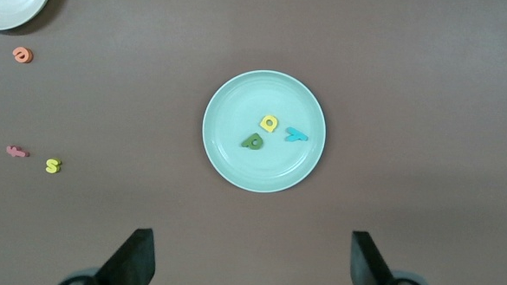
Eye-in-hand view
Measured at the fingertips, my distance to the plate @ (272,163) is forty centimetres.
